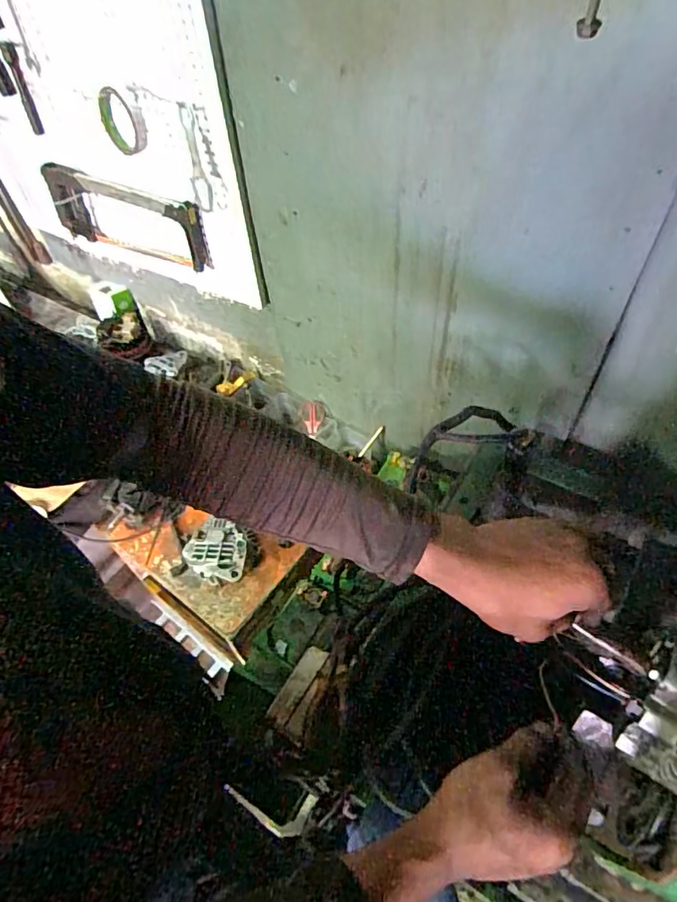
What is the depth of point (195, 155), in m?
0.794
